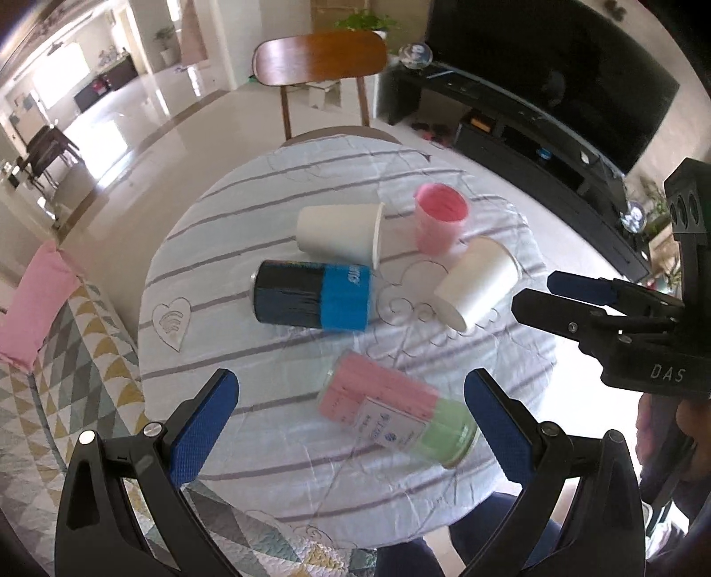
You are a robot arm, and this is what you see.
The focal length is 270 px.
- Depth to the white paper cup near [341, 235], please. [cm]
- The depth is 27 cm.
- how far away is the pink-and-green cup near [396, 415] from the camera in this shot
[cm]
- 19 cm.
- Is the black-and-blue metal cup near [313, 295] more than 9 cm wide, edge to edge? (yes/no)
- no
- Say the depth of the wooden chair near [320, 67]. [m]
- I'd say 0.67 m.
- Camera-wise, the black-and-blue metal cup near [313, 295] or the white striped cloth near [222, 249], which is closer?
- It looks like the black-and-blue metal cup is nearer.
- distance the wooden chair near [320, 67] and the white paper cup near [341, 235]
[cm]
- Looks like 79 cm.
